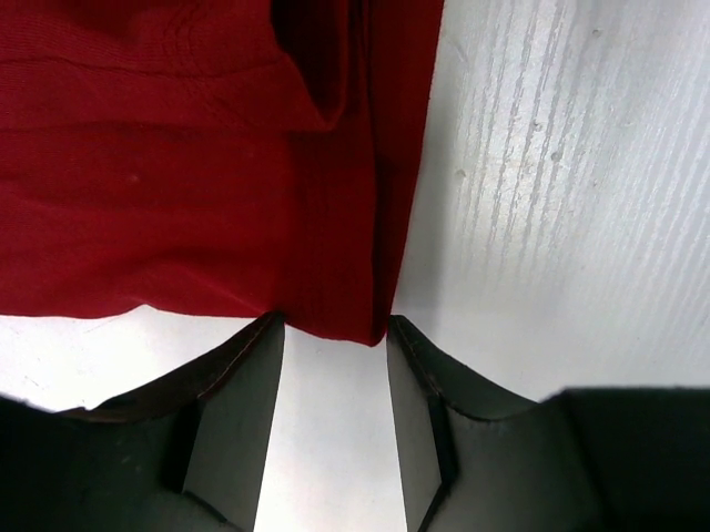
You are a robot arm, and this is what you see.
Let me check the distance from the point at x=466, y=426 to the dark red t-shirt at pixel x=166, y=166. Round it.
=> 12 centimeters
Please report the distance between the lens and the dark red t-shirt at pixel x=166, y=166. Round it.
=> 13 centimeters
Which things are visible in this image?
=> Red fabric, a pale surface, dark gripper fingers
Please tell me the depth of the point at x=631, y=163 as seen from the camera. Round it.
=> 12 centimeters
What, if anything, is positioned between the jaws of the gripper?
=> The corner of a piece of fabric is positioned between the tips of the gripper's jaws.
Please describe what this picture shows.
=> The picture shows a dark two-fingered gripper at the edge of a folded red cloth item, which lies on a pale, faintly streaked surface.
